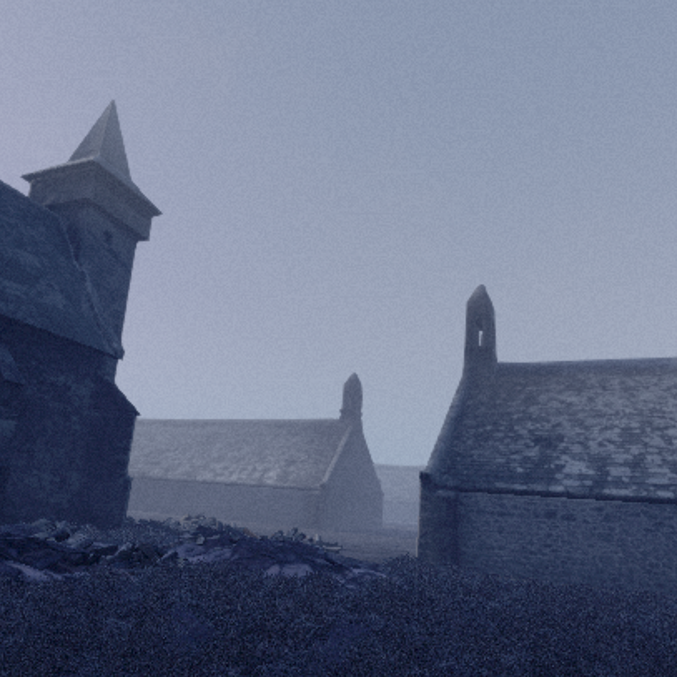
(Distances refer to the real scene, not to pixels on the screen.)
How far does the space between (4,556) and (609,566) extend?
16757 mm

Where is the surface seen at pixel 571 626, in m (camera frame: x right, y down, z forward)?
(3.42, 4.27, 7.59)

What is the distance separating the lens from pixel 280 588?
9194 mm

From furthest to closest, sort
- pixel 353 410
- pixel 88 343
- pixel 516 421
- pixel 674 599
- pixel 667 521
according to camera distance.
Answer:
pixel 353 410 → pixel 516 421 → pixel 88 343 → pixel 667 521 → pixel 674 599

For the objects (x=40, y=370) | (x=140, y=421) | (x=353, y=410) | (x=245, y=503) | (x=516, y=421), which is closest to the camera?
(x=40, y=370)

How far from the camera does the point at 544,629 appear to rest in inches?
284

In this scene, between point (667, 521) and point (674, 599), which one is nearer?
point (674, 599)

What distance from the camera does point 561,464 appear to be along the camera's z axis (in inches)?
736

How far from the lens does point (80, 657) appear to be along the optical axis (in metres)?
4.42

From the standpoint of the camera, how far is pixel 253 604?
7330mm

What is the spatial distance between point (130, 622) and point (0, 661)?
2382 mm

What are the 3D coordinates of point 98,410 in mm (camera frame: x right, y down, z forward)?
(-9154, 2802, 19625)

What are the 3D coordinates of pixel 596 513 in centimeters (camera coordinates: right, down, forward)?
(827, 572, 1706)

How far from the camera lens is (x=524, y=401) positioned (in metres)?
22.7

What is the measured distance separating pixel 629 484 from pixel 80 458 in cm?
1898

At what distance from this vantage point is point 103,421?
64.0 feet

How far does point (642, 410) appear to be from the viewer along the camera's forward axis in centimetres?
2061

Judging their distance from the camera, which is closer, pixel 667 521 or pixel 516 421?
pixel 667 521

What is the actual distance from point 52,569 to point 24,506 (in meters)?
8.47

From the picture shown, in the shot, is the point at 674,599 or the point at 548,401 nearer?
the point at 674,599

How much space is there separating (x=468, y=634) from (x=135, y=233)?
78.2ft

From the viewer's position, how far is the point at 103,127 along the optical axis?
26.0 m

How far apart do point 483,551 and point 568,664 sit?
41.9 ft
